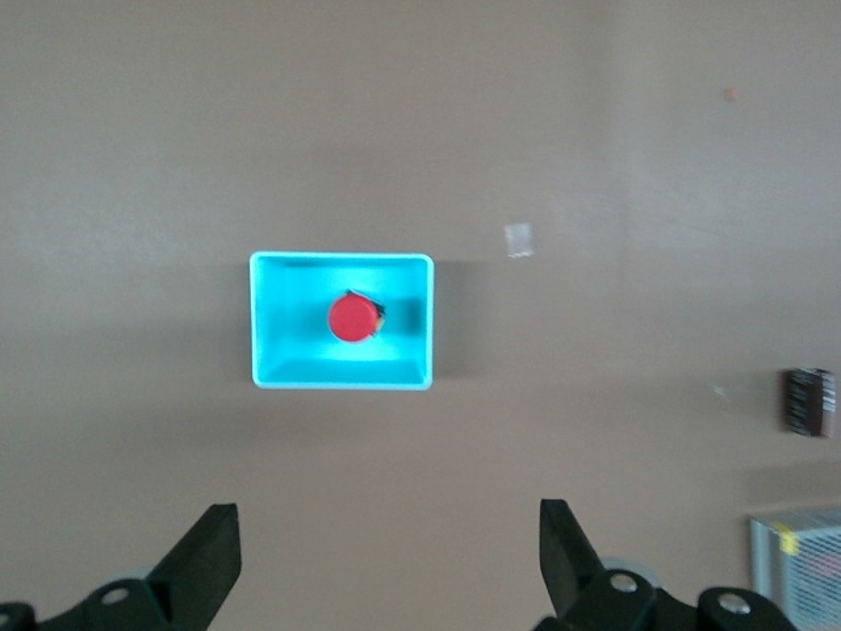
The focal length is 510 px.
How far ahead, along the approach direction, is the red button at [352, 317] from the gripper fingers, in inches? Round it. The axial distance from the jaws to the red button at [352, 317] is 9 in.
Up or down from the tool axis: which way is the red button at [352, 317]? For pointing at the red button at [352, 317], the required vertical shift in the gripper frame is up.
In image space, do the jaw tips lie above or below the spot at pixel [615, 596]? In the photo, the jaw tips are above the spot at pixel [615, 596].
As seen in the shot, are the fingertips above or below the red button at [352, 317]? The fingertips appear below the red button at [352, 317] in the shot.
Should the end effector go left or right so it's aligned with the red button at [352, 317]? Horizontally, the red button at [352, 317] is offset from the gripper to the left.
